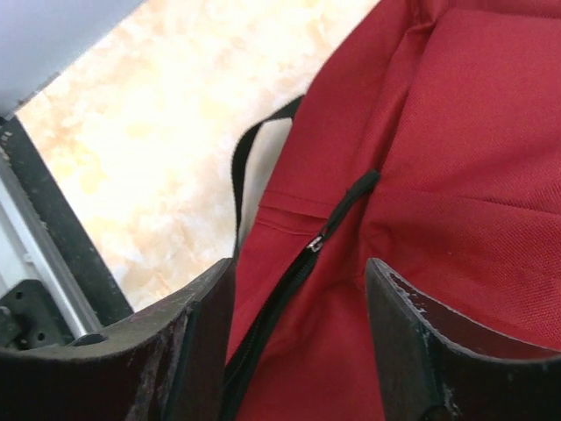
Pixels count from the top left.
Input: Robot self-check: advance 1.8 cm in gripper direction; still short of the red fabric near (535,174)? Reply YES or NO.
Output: YES
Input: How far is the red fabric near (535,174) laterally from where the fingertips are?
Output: Best guess: 9.9 cm to the right.
